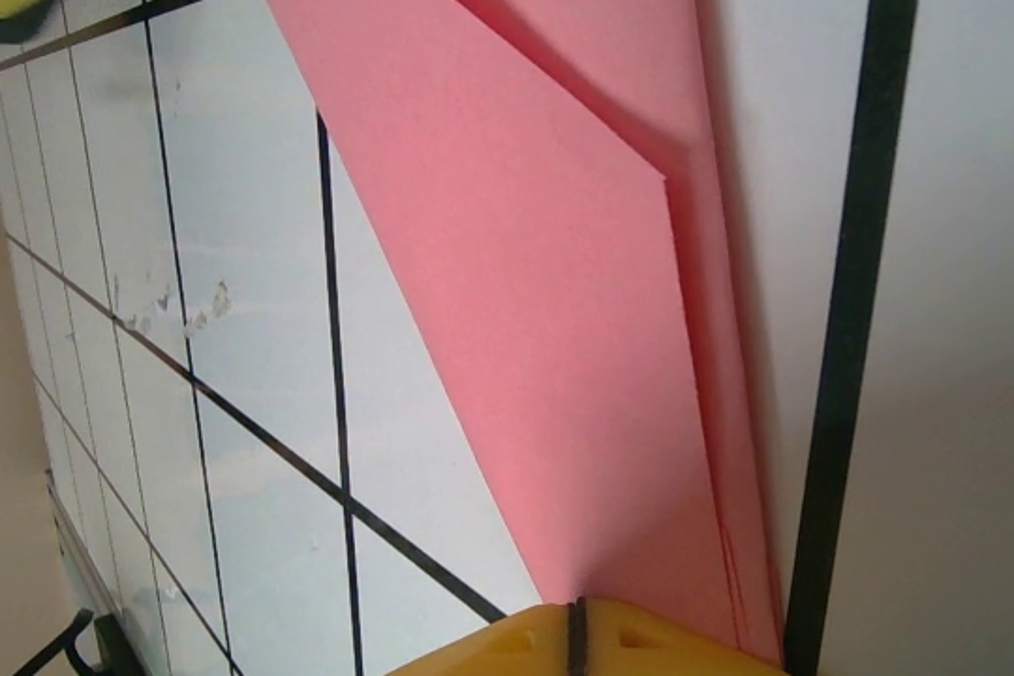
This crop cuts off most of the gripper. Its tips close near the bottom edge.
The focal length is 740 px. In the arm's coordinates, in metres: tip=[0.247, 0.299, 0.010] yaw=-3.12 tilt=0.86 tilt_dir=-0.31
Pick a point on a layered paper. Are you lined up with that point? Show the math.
Layered paper: pixel (566, 291)
Going straight down, the gripper lands at: (606, 632)
Gap right in the picture ≈ 0.001 m
Gap up in the picture ≈ 0.044 m
Picture right, in the arm's axes = (cos(yaw), sin(yaw)) = (cos(-3.12), sin(-3.12)) = (-1.000, -0.022)
Picture up, in the arm's axes = (-sin(yaw), cos(yaw)) = (0.022, -1.000)
Move = gap right · picture right + gap up · picture up = 0.001 · (-1.000, -0.022) + 0.044 · (0.022, -1.000) = (0.000, -0.044) m
Goal = tip + move = (0.247, 0.299) + (0.000, -0.044) = (0.247, 0.255) m
Distance to move = √(0.000² + (-0.044)²) = 0.044 m
Lined up (within 0.02 m)? 0.044 ≥ 0.02, so no
